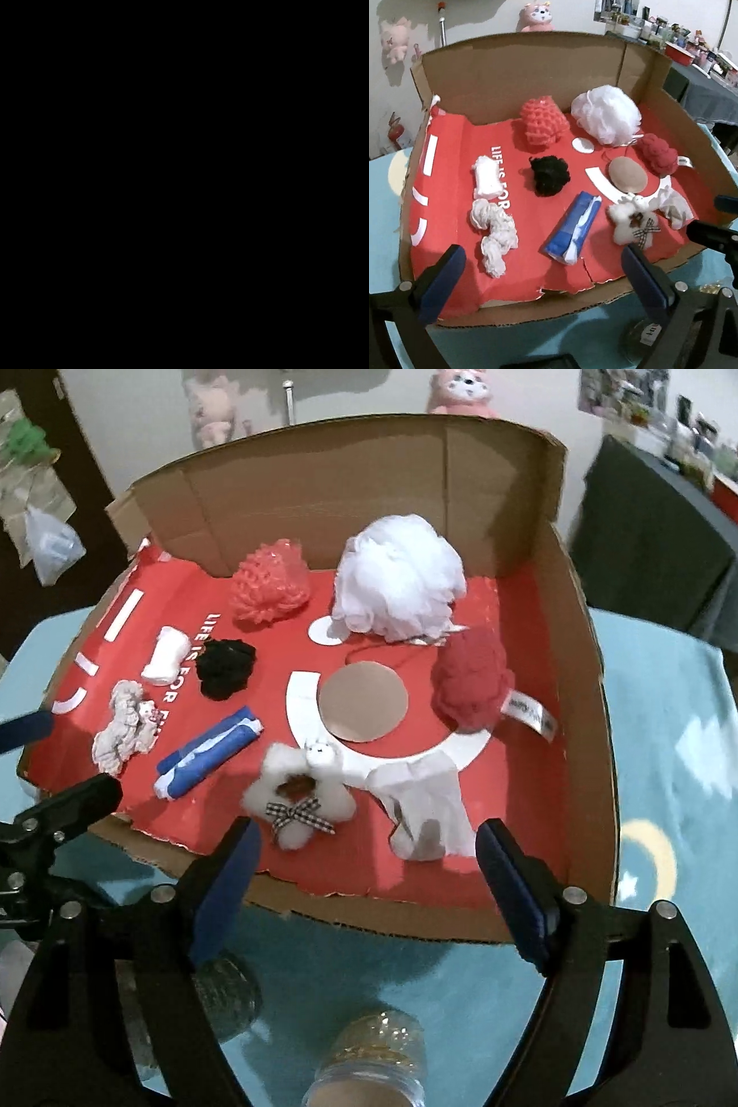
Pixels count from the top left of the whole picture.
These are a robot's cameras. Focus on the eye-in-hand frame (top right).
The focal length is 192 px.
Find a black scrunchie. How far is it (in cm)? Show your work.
Pixel: (550, 175)
Edge pixels: (547, 156), (554, 195)
Apparent size = √((554 - 547)² + (195 - 156)²) = 40 px
Actual size ≈ 4.2 cm
Depth = focal length · actual size / apparent size = 192 · 4.2 / 40 = 20.2 cm
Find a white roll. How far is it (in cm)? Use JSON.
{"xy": [487, 178], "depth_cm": 19.6}
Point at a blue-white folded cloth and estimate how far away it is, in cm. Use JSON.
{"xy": [573, 227], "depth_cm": 17.2}
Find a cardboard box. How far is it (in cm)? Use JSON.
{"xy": [517, 68], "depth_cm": 21.2}
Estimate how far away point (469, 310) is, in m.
0.13
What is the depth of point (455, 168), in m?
0.20
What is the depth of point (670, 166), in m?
0.21
